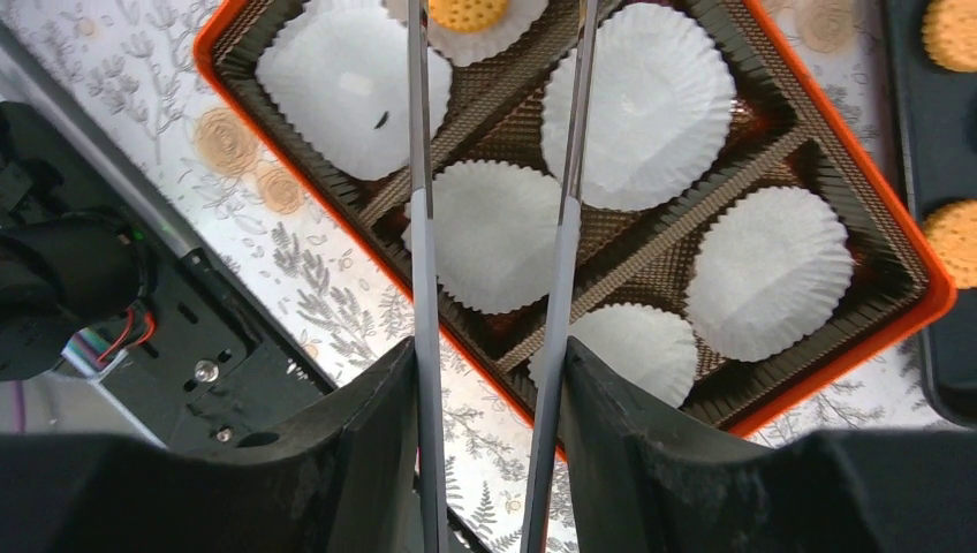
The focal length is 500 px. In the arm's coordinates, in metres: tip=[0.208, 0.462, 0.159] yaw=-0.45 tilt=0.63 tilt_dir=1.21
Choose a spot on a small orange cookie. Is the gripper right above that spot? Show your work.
Small orange cookie: pixel (951, 224)
Where the gripper would land: (508, 252)
Gap right in the picture: about 0.236 m
Gap up in the picture: about 0.017 m
Picture right, in the arm's axes = (cos(yaw), sin(yaw)) = (cos(-0.45), sin(-0.45)) = (0.900, -0.435)
Picture up, in the arm's axes = (-sin(yaw), cos(yaw)) = (0.435, 0.900)
Move = gap right * picture right + gap up * picture up = 0.236 * (0.900, -0.435) + 0.017 * (0.435, 0.900) = (0.220, -0.087) m
Target = tip + move = (0.208, 0.462) + (0.220, -0.087) = (0.428, 0.375) m
Distance to move = sqrt(0.220^2 + (-0.087)^2) = 0.237 m
Lined up (within 0.02 m)? 0.237 >= 0.02, so no
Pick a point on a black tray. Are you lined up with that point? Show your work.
Black tray: pixel (934, 92)
Where the gripper would land: (508, 252)
Gap right in the picture: about 0.221 m
Gap up in the picture: about 0.085 m
Picture right, in the arm's axes = (cos(yaw), sin(yaw)) = (cos(-0.45), sin(-0.45)) = (0.900, -0.435)
Picture up, in the arm's axes = (-sin(yaw), cos(yaw)) = (0.435, 0.900)
Move = gap right * picture right + gap up * picture up = 0.221 * (0.900, -0.435) + 0.085 * (0.435, 0.900) = (0.236, -0.020) m
Target = tip + move = (0.208, 0.462) + (0.236, -0.020) = (0.444, 0.442) m
Distance to move = sqrt(0.236^2 + (-0.020)^2) = 0.237 m
Lined up (within 0.02 m)? 0.237 >= 0.02, so no
